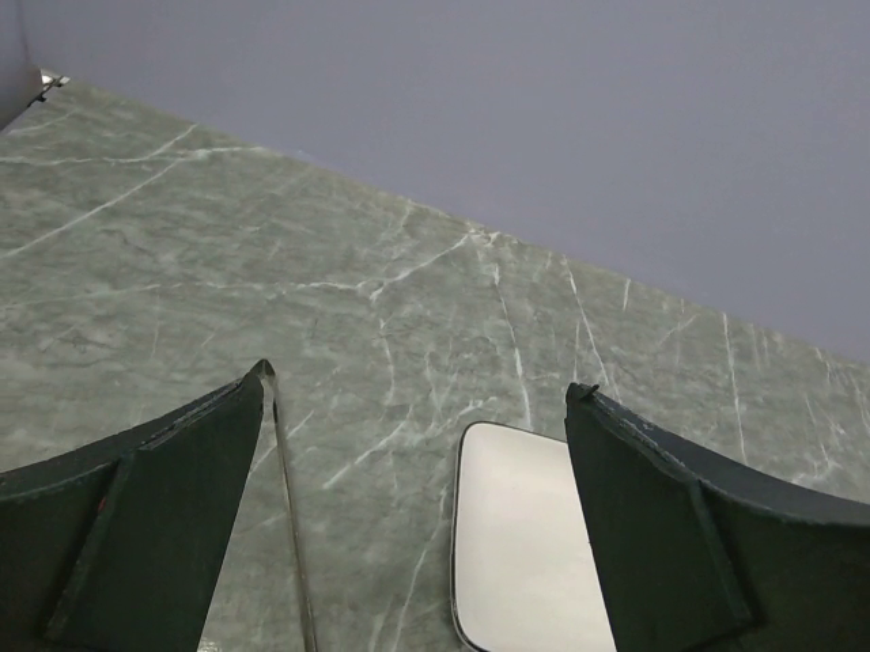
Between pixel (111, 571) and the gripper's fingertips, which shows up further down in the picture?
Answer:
In the picture, pixel (111, 571) appears further down.
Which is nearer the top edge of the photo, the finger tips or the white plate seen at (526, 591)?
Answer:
The finger tips are closer to the top edge than the white plate seen at (526, 591).
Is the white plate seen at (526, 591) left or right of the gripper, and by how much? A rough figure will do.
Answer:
Roughly 7 centimeters right.
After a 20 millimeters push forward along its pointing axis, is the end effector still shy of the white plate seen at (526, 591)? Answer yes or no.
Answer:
No
